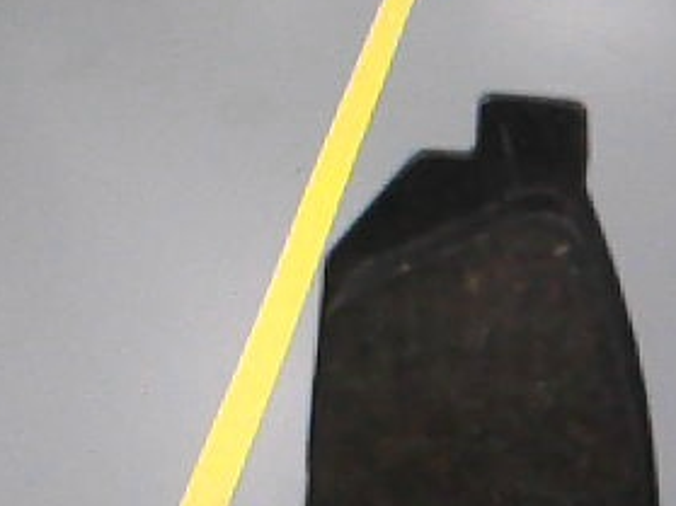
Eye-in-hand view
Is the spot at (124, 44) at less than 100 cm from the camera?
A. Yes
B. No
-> B.
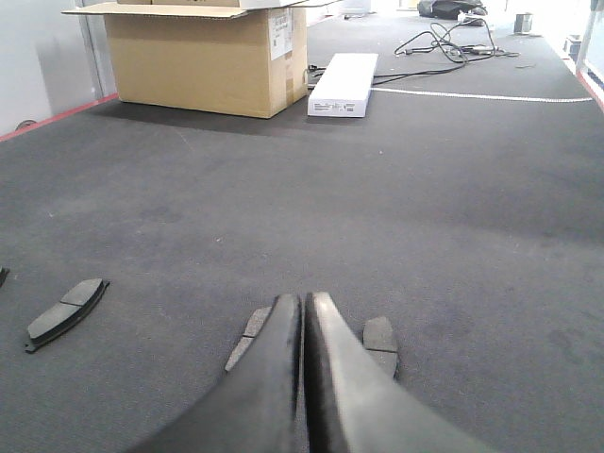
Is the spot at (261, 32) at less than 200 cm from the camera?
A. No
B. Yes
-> B.
